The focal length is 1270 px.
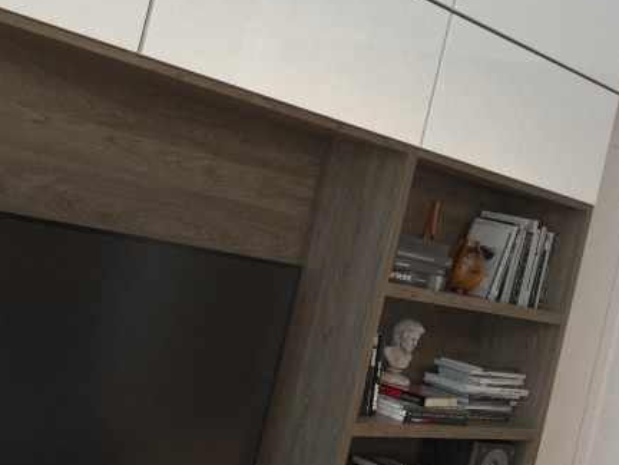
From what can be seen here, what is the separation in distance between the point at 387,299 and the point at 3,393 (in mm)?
1454

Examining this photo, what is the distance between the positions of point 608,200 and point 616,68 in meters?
1.58

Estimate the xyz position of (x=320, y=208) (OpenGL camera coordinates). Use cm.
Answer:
(3, 7, -366)

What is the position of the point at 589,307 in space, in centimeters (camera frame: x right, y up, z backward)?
(126, -34, -563)

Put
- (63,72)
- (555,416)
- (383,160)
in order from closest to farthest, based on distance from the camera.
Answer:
(63,72)
(383,160)
(555,416)

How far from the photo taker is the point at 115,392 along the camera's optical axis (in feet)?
10.2

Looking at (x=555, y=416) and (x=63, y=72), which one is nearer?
(x=63, y=72)

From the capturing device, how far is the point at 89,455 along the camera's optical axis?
3.10 meters

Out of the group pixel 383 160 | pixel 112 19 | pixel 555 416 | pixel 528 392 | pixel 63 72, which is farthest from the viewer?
pixel 555 416

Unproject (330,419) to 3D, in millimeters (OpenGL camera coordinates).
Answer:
(59, -512, -3522)

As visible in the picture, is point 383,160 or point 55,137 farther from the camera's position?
point 383,160

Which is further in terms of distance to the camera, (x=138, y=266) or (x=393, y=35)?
(x=393, y=35)

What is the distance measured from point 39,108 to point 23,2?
50 centimetres

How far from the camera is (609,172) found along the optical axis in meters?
5.66

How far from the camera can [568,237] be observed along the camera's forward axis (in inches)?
167

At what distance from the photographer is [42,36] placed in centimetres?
261

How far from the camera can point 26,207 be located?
300 centimetres

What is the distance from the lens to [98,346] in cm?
305

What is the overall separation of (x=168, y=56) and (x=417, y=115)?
2.89 feet

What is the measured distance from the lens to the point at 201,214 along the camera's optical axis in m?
3.39

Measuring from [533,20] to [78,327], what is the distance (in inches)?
64.9

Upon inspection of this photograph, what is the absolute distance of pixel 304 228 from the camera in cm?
368

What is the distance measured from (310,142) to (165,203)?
53 centimetres
